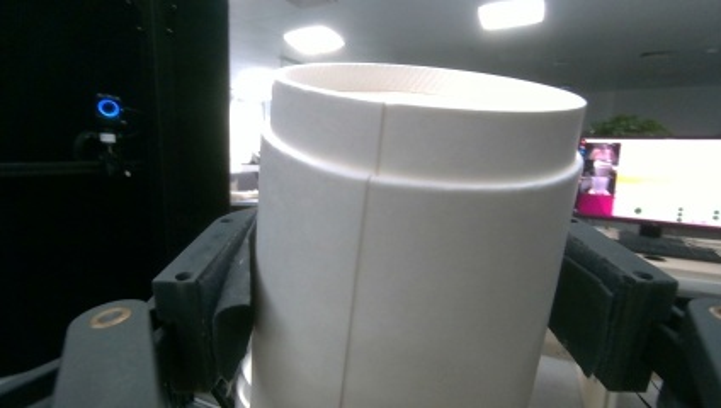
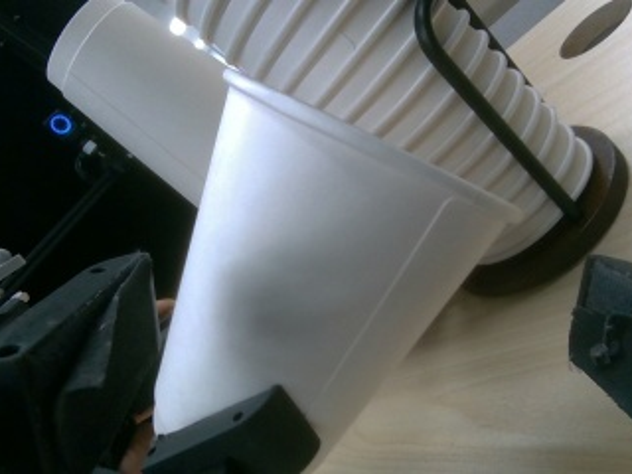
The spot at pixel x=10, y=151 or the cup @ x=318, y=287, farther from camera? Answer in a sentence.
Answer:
The farther one is the spot at pixel x=10, y=151.
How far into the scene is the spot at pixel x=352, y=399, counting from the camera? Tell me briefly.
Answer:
Estimated at 0.11 m.
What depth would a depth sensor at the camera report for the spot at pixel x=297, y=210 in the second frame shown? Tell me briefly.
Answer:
Close to 0.09 m.
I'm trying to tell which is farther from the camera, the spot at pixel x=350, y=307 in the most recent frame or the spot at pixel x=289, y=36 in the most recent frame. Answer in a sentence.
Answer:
The spot at pixel x=289, y=36 in the most recent frame sits farther back.
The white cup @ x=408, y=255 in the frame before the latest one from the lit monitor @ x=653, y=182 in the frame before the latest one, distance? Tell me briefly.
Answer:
~1.89 m
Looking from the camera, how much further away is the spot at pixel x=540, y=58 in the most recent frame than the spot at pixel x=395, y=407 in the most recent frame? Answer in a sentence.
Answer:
It's 0.10 m farther away.
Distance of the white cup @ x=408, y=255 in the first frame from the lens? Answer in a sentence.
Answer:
It's roughly 0.05 m from the lens.
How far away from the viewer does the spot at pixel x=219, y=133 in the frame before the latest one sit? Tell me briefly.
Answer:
Estimated at 1.48 m.
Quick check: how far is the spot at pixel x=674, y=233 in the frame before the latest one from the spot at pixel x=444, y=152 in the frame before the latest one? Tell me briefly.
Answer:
Approximately 2.00 m.
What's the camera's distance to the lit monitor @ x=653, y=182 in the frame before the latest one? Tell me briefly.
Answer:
Roughly 1.50 m.
